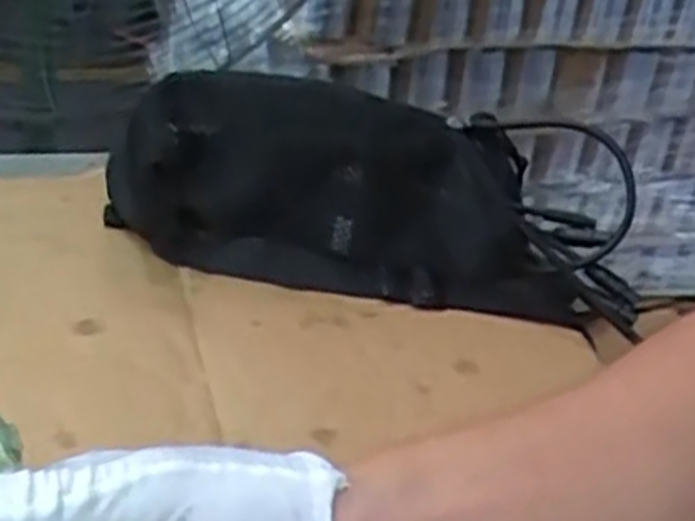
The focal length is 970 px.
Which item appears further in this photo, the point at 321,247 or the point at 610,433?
the point at 321,247

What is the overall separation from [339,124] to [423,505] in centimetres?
27.6

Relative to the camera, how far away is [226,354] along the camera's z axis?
468 millimetres

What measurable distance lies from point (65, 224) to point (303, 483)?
1.116 ft

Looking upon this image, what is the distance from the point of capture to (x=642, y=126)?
1.830m

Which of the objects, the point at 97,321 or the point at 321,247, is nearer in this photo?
the point at 97,321

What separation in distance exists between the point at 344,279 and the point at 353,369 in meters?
0.098

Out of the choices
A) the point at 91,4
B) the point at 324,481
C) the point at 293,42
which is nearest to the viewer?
the point at 324,481

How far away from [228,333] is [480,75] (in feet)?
4.099

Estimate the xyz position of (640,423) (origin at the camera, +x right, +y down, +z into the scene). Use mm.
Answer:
(112, 62, 369)

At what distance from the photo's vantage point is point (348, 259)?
1.818 feet

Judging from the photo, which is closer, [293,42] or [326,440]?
[326,440]

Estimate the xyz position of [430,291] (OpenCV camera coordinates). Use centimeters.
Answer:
(4.5, 1.7, 52.9)

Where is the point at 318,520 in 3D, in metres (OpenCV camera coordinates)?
(-0.009, 0.076, 0.283)

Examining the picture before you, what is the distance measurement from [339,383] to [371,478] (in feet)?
0.489

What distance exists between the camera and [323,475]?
0.956 feet

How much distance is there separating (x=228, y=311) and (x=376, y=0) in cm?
108.5

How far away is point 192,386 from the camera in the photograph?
450 millimetres

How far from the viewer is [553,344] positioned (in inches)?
20.27

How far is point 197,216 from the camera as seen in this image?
537 millimetres

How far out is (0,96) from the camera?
3.361 ft

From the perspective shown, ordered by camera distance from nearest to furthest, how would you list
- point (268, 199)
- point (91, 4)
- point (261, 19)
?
1. point (268, 199)
2. point (91, 4)
3. point (261, 19)

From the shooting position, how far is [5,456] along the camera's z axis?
29.8cm
